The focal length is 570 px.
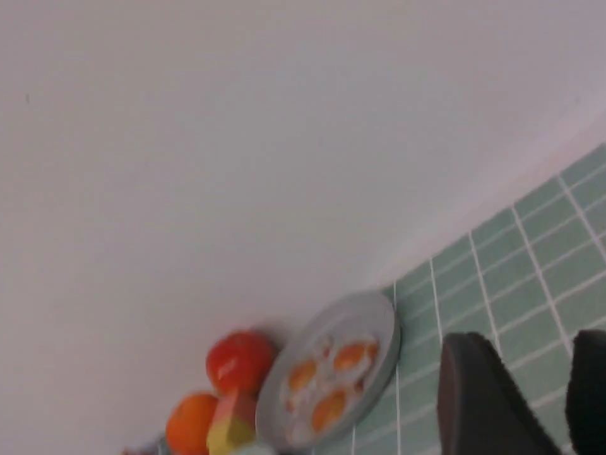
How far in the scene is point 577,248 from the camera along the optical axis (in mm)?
433

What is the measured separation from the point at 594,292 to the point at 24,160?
0.556 metres

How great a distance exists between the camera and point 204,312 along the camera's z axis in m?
0.703

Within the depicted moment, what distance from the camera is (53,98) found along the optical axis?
0.576 metres

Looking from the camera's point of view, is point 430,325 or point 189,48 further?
point 189,48

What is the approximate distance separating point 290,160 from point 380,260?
15.3 cm

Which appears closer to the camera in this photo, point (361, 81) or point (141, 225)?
point (361, 81)

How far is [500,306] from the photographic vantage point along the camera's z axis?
451 mm

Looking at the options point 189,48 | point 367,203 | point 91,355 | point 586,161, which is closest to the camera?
point 586,161

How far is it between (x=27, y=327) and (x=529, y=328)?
61.2cm

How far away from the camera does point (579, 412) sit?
107 millimetres

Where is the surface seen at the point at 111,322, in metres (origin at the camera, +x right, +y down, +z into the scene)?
(-0.242, 0.120, 0.720)

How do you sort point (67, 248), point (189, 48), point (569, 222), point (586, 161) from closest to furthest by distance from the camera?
point (569, 222)
point (586, 161)
point (189, 48)
point (67, 248)

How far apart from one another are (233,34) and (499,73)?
24.7 cm

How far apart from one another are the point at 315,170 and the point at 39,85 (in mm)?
287

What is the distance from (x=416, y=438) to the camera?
1.380 ft

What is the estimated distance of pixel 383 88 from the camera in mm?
547

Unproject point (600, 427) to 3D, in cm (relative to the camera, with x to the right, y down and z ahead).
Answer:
(5.1, 3.4, 9.8)

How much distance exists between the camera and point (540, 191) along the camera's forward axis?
518 mm

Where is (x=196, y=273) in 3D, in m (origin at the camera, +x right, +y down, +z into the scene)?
(-0.126, 0.054, 0.672)

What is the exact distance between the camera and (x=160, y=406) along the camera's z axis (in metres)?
0.796

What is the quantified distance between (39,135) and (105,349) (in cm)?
29.3
